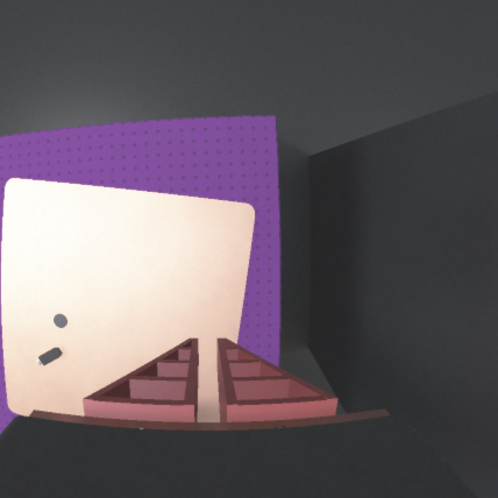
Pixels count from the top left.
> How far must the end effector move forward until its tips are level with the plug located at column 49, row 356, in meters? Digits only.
0.306
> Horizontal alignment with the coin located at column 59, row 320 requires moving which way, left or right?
left
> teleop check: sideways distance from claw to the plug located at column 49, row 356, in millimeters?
216 left
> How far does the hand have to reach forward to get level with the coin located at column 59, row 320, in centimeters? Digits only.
30.8
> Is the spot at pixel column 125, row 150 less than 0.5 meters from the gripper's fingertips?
yes
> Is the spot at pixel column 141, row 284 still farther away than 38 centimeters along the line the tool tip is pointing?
no
